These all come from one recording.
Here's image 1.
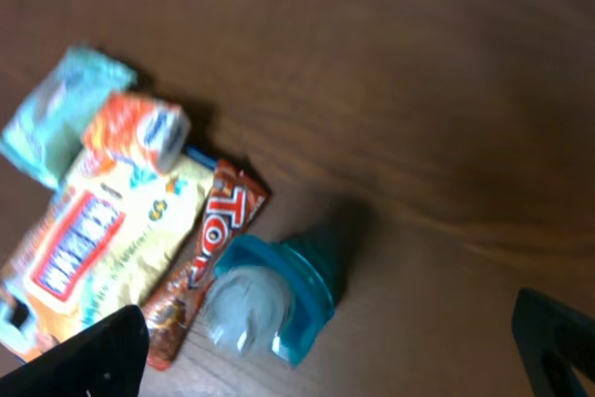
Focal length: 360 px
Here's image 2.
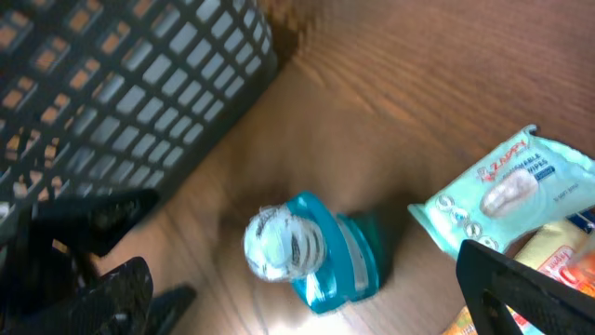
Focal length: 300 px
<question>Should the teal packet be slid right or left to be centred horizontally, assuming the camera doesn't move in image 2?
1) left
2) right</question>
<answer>1) left</answer>
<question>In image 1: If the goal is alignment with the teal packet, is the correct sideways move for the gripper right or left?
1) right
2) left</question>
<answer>2) left</answer>
